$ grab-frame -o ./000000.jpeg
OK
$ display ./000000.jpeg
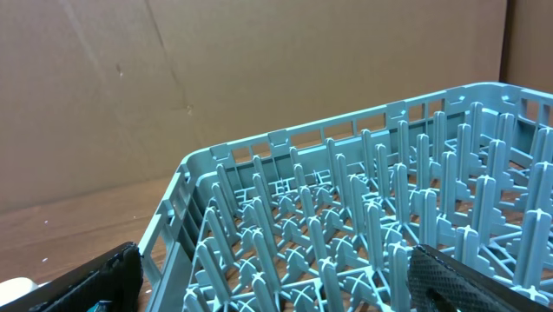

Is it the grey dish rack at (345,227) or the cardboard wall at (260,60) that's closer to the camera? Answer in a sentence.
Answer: Of the grey dish rack at (345,227) and the cardboard wall at (260,60), the camera is closer to the grey dish rack.
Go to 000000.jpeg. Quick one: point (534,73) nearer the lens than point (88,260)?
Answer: No.
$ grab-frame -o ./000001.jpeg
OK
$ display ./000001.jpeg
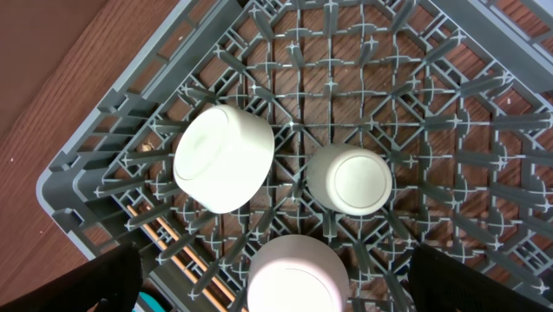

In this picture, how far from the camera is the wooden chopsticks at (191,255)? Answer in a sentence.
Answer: By my estimate, the wooden chopsticks at (191,255) are 37.9 centimetres from the camera.
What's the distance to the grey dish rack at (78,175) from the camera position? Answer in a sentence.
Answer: The z-distance from the camera to the grey dish rack at (78,175) is 35.6 centimetres.
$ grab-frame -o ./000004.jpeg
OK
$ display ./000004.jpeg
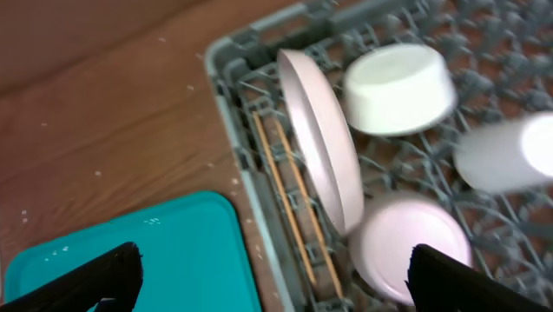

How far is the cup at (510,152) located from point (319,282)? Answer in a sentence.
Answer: The Euclidean distance from the cup at (510,152) to point (319,282) measures 25.0 centimetres.
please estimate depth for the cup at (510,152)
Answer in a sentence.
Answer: The estimated depth of the cup at (510,152) from the camera is 25.0 centimetres.
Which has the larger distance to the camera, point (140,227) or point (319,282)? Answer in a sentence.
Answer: Comparing point (319,282) and point (140,227), the more distant object is point (140,227).
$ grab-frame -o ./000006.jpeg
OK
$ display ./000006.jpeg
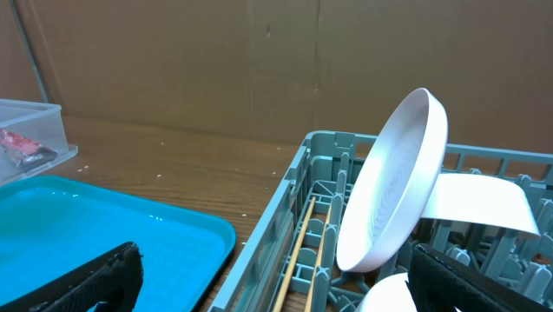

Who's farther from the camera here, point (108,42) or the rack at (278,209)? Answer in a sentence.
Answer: From the camera's viewpoint, the farther of point (108,42) and the rack at (278,209) is point (108,42).
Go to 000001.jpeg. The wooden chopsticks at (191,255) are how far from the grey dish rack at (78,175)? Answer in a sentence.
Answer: A string stretched from the grey dish rack at (78,175) to the wooden chopsticks at (191,255) would measure 17.8 centimetres.
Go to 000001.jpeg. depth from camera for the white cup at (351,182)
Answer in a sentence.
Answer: The scene depth at the white cup at (351,182) is 24.5 centimetres.
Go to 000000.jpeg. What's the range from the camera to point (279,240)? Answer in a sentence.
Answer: The camera sees point (279,240) at a depth of 37.8 centimetres.
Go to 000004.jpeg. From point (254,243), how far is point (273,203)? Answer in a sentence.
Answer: The direct distance between point (254,243) and point (273,203) works out to 8.2 centimetres.
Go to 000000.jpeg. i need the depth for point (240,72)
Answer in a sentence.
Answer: Point (240,72) sits 55.6 centimetres from the camera.
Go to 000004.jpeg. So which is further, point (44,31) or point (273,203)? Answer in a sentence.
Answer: As for point (44,31) and point (273,203), the farther away is point (44,31).
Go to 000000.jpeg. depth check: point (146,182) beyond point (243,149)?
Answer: Yes.
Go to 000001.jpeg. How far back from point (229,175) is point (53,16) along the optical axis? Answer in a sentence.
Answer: The additional distance from the camera to point (53,16), beyond point (229,175), is 10.2 centimetres.
